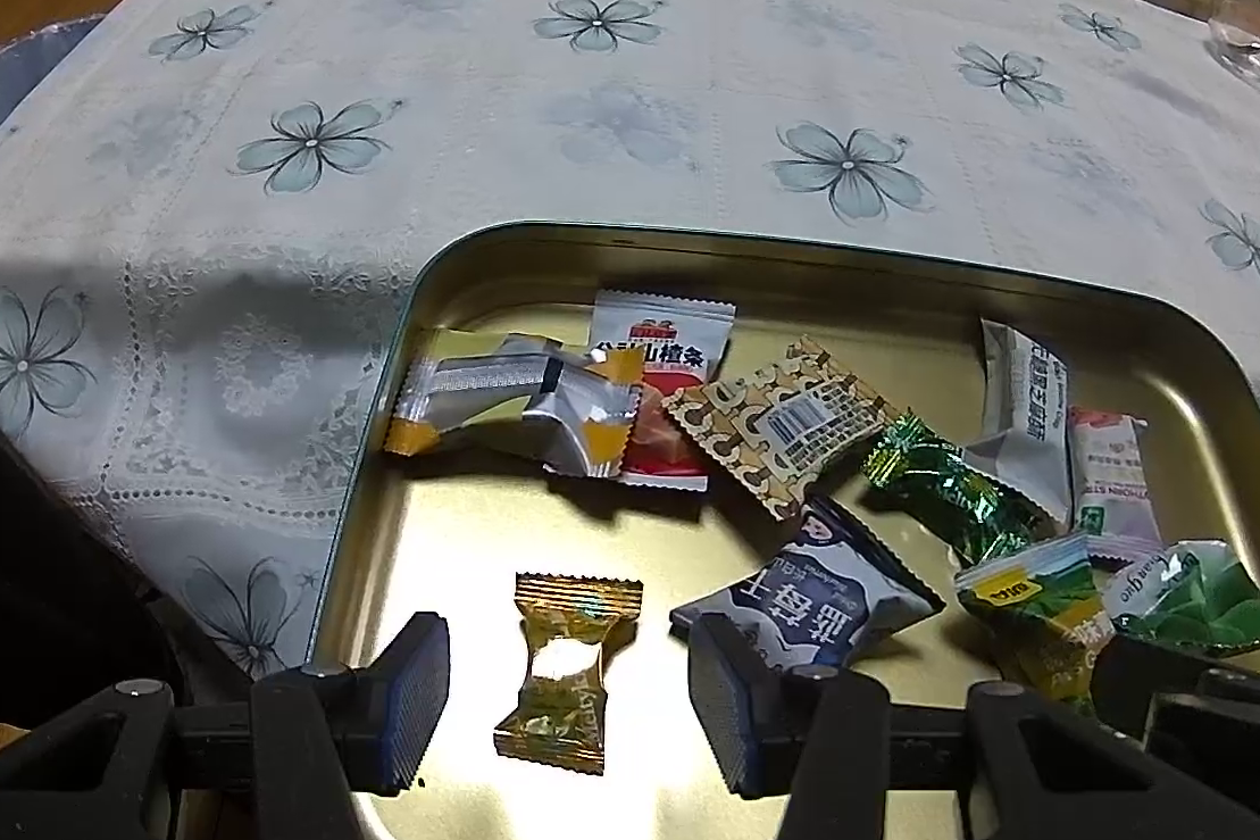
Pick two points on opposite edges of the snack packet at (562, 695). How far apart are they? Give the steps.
Physical span ~ 5.1 cm
Edges: (552, 764), (580, 578)
Apparent span = sqrt((580 - 552)**2 + (764 - 578)**2) = 188 px
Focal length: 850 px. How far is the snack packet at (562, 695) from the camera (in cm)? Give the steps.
Distance from the camera = focal length * physical span / apparent span = 850 * 5.1 / 188 = 23.1 cm
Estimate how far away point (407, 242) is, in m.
0.332
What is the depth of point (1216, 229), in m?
0.359
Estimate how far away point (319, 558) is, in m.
0.305
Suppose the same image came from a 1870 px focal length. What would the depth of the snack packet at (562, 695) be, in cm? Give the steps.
Distance from the camera = focal length * physical span / apparent span = 1870 * 5.1 / 188 = 50.7 cm
